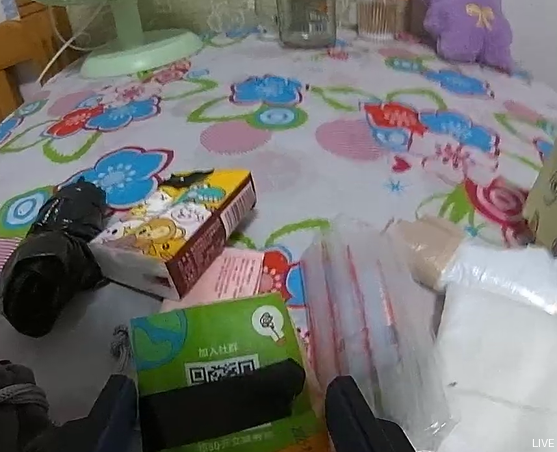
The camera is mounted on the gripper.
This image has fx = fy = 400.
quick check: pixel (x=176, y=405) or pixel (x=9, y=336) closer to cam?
pixel (x=176, y=405)
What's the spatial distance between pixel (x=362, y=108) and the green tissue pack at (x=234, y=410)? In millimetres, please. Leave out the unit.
291
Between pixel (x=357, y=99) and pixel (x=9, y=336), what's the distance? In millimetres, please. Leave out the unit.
325
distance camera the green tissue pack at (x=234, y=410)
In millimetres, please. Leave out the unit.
103
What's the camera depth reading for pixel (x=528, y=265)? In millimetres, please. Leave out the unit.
159
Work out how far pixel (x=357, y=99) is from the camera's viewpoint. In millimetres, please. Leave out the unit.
349
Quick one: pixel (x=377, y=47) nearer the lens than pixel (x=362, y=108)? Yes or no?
No
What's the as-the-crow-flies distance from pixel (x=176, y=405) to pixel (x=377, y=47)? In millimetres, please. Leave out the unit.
522
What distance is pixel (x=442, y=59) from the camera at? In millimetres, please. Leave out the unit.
478
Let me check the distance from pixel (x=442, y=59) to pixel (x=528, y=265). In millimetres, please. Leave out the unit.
416
